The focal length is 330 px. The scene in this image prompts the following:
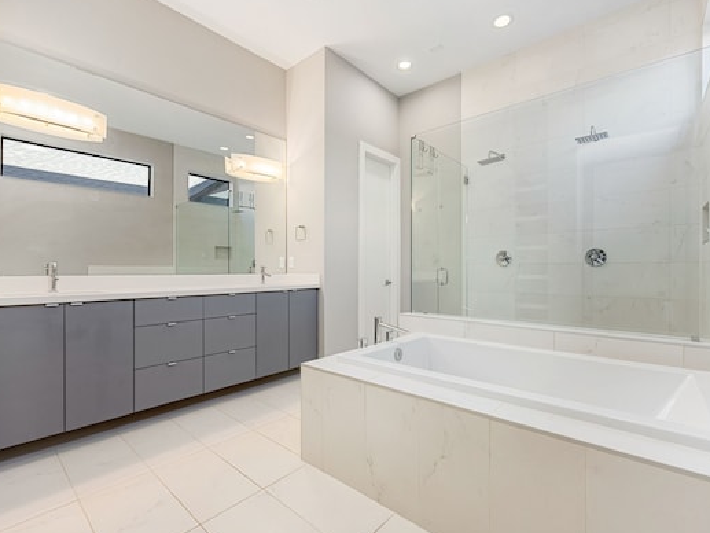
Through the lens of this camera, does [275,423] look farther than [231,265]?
No

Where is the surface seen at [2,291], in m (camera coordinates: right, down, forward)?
(-1.83, 0.14, 1.84)

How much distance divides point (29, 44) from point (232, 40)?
1.32 meters

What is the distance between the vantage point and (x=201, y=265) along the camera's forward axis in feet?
8.70

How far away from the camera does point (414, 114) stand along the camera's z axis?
11.6 feet

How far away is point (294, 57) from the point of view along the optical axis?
3019 mm

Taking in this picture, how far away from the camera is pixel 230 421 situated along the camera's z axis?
2057 millimetres

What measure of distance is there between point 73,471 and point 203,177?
197 centimetres

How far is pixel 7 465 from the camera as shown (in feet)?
5.36

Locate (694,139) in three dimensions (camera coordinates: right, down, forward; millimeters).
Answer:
(2133, -795, 1910)

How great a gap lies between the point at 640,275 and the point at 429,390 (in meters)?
1.95

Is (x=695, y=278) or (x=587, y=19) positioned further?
(x=587, y=19)

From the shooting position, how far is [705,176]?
5.69 ft

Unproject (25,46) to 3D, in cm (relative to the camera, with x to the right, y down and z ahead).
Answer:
(-181, -121, 197)

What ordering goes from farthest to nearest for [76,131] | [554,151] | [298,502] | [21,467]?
[554,151]
[76,131]
[21,467]
[298,502]

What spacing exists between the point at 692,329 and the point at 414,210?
2.14m

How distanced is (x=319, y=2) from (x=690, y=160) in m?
2.69

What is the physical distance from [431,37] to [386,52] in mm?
420

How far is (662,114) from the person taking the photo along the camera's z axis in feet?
6.75

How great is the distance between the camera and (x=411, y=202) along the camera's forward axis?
3.28 m

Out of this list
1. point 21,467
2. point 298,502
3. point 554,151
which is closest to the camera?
point 298,502

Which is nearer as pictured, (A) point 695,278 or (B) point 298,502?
(B) point 298,502

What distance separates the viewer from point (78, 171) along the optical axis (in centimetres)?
210
